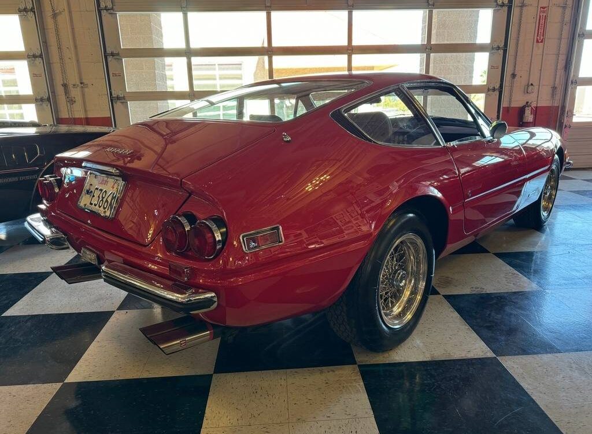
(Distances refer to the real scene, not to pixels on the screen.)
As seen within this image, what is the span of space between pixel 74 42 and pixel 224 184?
5.70m

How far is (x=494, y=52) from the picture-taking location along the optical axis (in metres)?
5.95

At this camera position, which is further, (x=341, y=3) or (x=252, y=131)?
(x=341, y=3)

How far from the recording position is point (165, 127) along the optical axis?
6.02 ft

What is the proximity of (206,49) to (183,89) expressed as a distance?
684 mm

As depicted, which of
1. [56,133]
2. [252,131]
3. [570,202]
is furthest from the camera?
[570,202]

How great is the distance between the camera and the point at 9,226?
393 centimetres

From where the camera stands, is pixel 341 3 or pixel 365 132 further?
pixel 341 3

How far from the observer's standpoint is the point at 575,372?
159 centimetres

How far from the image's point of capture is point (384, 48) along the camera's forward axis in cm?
586

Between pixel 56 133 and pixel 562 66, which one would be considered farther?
pixel 562 66

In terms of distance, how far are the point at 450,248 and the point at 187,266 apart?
150 cm

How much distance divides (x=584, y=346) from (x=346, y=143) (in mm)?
1428

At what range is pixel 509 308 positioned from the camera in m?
2.10

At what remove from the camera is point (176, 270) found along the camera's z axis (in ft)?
4.20

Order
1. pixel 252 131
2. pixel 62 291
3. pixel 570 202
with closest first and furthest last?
pixel 252 131 → pixel 62 291 → pixel 570 202

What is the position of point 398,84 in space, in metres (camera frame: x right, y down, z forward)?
(0.52, -0.68, 1.98)

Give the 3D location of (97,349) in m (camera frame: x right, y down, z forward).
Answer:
(-0.94, 0.63, 1.83)

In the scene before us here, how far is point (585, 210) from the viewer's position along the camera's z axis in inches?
153

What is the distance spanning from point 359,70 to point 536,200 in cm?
390

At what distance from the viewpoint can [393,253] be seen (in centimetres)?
176

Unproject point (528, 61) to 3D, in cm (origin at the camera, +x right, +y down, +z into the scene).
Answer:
(361, -241, 600)

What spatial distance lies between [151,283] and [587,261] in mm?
2843
